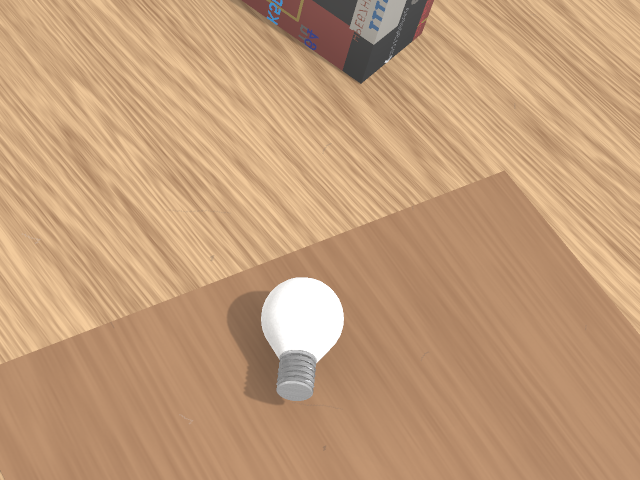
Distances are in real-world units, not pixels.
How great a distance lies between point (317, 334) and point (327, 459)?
0.046m

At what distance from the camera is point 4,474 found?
372mm

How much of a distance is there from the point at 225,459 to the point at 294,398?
33mm

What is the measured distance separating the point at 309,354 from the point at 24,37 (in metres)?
0.211

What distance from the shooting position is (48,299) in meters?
0.417

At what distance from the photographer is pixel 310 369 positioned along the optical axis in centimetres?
39.7

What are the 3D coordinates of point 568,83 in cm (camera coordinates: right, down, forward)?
(12.6, -7.9, 55.2)

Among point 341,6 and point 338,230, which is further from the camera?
point 341,6

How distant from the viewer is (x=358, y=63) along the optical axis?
1.684ft

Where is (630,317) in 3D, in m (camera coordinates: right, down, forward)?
(0.134, 0.033, 0.469)

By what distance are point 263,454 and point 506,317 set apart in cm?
12.4

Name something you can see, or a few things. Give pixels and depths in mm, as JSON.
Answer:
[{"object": "bulb", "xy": [301, 331], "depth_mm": 399}]

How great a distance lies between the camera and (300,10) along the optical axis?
1.695 ft

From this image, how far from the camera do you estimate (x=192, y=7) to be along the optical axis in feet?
1.737

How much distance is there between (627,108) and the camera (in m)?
0.550

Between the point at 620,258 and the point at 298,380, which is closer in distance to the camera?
the point at 298,380

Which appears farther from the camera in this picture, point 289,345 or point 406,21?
point 406,21

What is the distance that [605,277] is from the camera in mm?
480
